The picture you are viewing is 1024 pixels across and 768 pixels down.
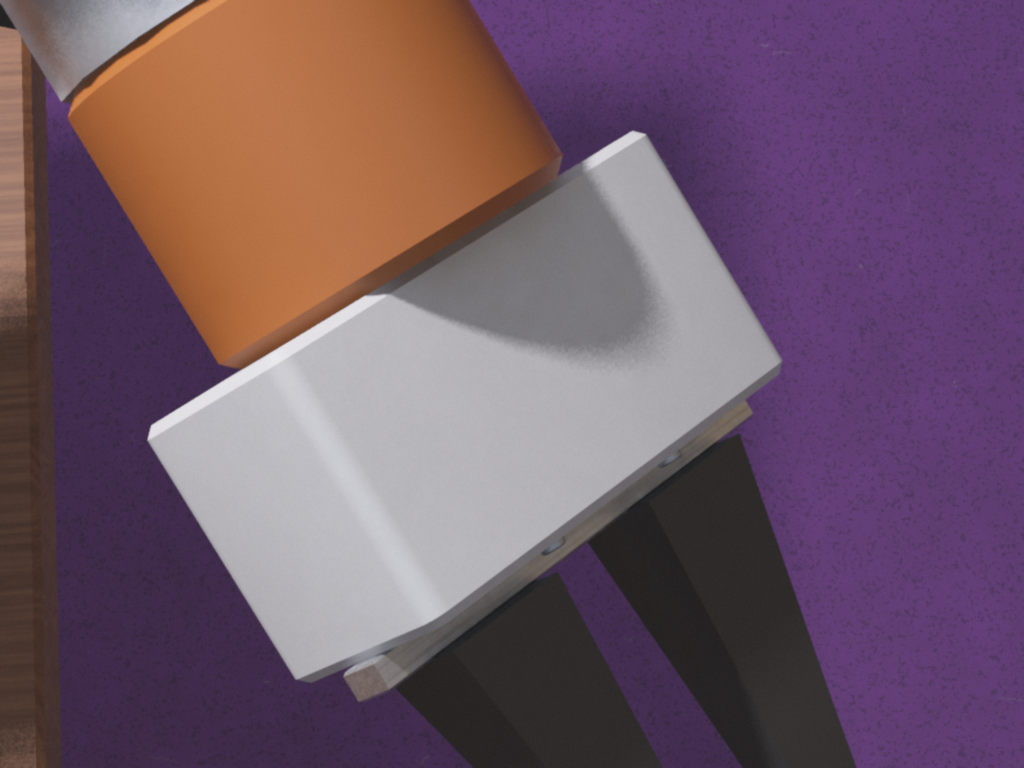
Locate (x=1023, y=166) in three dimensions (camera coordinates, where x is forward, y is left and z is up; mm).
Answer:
(1378, -245, 104)

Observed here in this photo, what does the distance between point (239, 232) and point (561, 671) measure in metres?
0.09

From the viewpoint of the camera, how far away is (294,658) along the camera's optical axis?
501mm

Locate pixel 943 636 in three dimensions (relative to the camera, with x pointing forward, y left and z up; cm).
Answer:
(130.3, -19.5, -11.4)

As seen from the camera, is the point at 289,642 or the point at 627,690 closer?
the point at 289,642

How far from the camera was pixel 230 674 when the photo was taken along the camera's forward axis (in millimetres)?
1293

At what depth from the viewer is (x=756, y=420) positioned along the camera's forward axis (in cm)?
133.5

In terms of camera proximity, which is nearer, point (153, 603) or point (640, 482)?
point (640, 482)

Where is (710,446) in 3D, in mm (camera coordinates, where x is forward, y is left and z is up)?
(544, -37, -12)

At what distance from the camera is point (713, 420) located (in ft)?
1.72

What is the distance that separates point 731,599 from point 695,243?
6.6 cm

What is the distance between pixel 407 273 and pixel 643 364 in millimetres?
50

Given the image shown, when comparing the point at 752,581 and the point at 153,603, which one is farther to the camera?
the point at 153,603

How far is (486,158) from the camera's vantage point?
491mm

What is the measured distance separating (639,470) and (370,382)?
0.187ft

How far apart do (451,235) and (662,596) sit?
8.7 cm

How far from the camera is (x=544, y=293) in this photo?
0.51m

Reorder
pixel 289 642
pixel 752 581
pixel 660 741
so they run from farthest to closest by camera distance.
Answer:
pixel 660 741
pixel 752 581
pixel 289 642

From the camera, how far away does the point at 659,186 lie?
0.53 m

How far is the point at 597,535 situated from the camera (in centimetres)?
53.6

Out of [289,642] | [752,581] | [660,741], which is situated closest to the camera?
[289,642]

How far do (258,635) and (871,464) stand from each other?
292 millimetres

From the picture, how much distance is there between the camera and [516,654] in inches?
19.51
